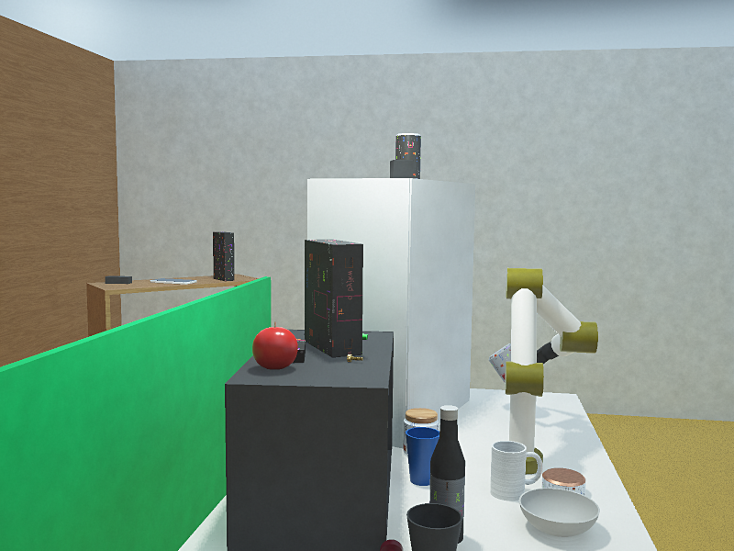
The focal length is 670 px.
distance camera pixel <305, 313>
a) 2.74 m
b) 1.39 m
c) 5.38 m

b

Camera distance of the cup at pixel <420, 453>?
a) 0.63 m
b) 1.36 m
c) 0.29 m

b

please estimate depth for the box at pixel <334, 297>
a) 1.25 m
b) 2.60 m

a

